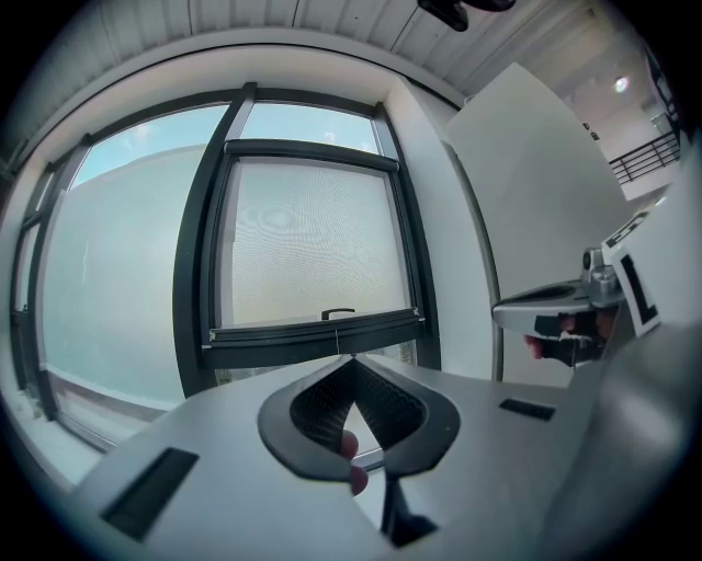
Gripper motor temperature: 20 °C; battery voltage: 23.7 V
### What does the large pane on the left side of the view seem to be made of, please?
It seems to be made of frosted or film-covered glass.

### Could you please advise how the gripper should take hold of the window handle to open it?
Grip it gently, then turn slowly.

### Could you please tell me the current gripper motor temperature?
The gripper motor temperature is 20 °C.

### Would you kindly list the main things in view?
Windows, walls, ceiling, gripper, fingertips, railing, light

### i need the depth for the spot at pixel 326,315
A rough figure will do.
It's roughly 23 inches from the lens.

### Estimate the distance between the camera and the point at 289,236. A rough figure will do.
22 inches or so.

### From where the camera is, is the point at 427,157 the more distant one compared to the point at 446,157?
Yes.

